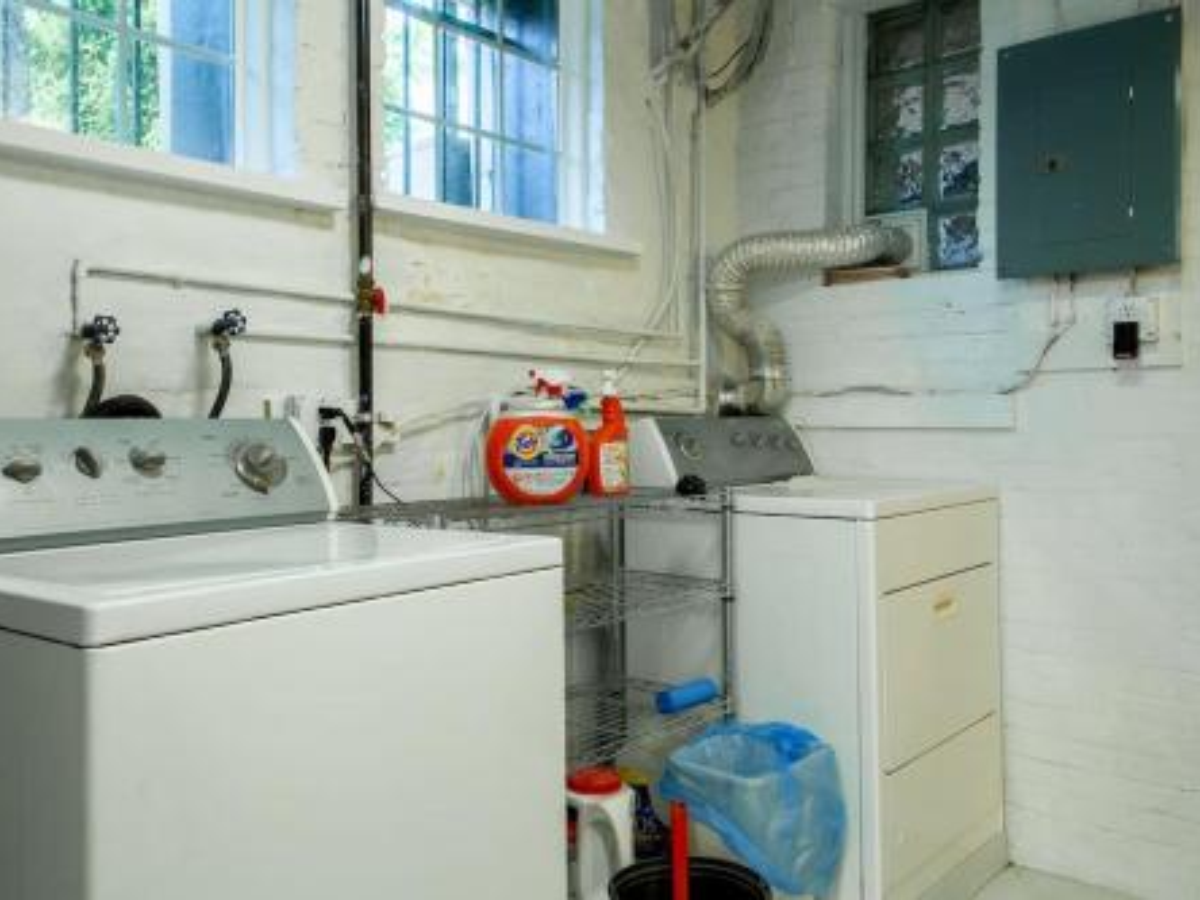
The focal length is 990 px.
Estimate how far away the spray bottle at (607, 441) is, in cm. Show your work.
Edges: (608, 372), (607, 495)
Actual size ≈ 26.8 cm
Size in the image = √((608 − 607)² + (495 − 372)²) = 123 px
Distance from the camera = focal length × actual size / size in the image = 990 × 26.8 / 123 = 215.7 cm
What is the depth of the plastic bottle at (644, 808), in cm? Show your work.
Edges: (631, 771), (646, 859)
Actual size ≈ 20.0 cm
Size in the image = √((646 − 631)² + (859 − 771)²) = 89 px
Distance from the camera = focal length × actual size / size in the image = 990 × 20.0 / 89 = 222.5 cm
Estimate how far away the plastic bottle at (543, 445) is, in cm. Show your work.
Edges: (536, 369), (536, 505)
Actual size ≈ 27.5 cm
Size in the image = 505 − 369 = 136 px
Distance from the camera = focal length × actual size / size in the image = 990 × 27.5 / 136 = 200.2 cm
